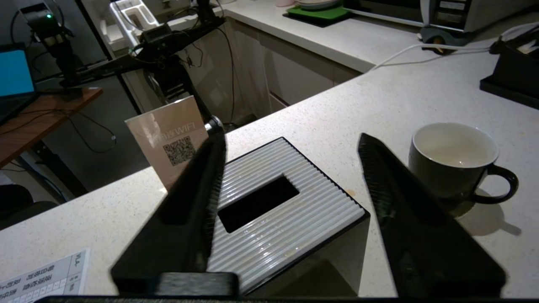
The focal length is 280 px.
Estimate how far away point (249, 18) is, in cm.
131.0
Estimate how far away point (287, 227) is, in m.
0.22
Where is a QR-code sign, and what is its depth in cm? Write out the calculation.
Location: (180, 150)
Opposite edges: (167, 156), (193, 145)
Size in the image = √((193 − 167)² + (156 − 145)²) = 28 px
True size ≈ 4.3 cm
Depth = focal length × true size / size in the image = 280 × 4.3 / 28 = 43.0 cm
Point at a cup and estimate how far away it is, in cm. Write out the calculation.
Location: (453, 150)
Opposite edges: (461, 200), (467, 125)
Size in the image = √((467 − 461)² + (200 − 125)²) = 75 px
True size ≈ 9.8 cm
Depth = focal length × true size / size in the image = 280 × 9.8 / 75 = 36.6 cm
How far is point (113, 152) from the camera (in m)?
1.61
